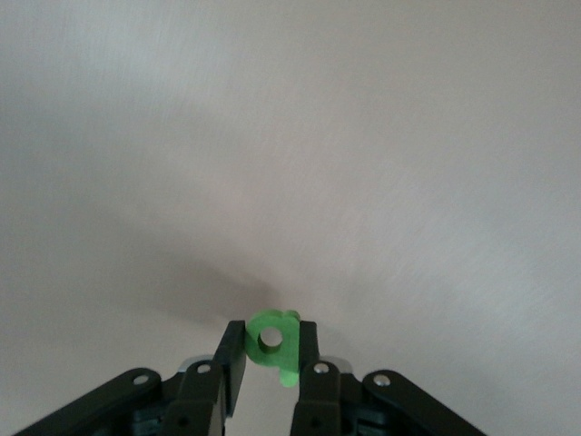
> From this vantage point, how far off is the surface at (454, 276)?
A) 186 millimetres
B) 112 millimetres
A) 186 millimetres
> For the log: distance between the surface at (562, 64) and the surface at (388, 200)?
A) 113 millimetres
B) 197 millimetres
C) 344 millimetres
A) 113 millimetres
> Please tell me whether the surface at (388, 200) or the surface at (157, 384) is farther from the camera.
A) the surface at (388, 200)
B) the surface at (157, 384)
A) the surface at (388, 200)
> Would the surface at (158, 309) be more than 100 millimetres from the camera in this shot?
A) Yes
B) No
A) Yes
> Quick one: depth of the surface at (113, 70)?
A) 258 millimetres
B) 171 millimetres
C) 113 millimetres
B) 171 millimetres
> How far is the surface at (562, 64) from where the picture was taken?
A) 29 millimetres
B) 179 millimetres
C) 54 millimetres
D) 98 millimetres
B) 179 millimetres
